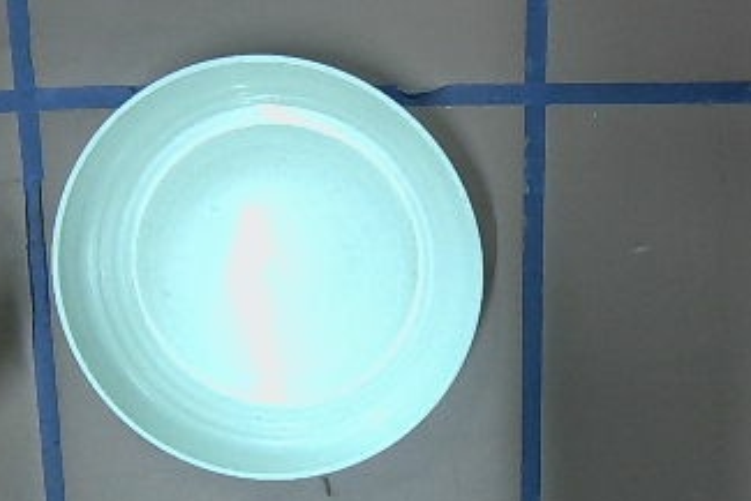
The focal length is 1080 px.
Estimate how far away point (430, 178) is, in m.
0.493
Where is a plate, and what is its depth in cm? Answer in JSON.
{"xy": [266, 257], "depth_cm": 51.2}
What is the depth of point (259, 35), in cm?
49.7
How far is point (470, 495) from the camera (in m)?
0.540
